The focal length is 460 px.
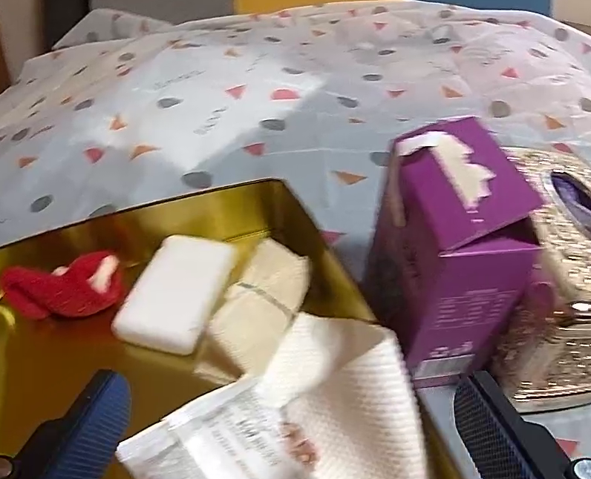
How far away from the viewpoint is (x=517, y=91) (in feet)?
1.941

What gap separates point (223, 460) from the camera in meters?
0.195

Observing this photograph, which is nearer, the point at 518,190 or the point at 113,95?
the point at 518,190

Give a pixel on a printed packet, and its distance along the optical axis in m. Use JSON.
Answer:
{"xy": [236, 471], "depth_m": 0.191}

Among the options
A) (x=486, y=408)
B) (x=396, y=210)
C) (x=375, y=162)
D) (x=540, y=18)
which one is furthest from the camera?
(x=540, y=18)

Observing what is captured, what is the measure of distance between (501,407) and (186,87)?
0.583 meters

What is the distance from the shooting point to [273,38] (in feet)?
2.693

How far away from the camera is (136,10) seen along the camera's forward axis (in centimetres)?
93.7

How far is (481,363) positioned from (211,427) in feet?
0.553

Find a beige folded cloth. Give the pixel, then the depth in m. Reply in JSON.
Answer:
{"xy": [262, 311], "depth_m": 0.286}

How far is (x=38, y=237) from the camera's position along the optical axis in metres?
0.316

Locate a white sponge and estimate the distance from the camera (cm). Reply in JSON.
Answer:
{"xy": [177, 293], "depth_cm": 30.1}

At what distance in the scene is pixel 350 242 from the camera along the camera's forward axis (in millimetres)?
379

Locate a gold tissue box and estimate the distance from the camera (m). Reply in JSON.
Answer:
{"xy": [585, 285], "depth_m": 0.203}

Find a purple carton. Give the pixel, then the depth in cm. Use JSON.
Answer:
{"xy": [459, 248], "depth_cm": 19.8}

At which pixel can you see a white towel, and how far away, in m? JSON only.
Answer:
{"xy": [347, 397], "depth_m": 0.218}

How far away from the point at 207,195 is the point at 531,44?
0.689 meters

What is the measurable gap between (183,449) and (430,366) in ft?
0.483

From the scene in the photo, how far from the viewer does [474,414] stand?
0.311 ft

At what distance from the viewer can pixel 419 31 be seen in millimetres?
795

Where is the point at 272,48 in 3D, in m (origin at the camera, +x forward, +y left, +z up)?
(0.717, 0.039, 0.321)

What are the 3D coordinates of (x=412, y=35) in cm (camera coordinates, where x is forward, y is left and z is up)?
(79.2, -22.4, 39.0)

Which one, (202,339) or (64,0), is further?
(64,0)
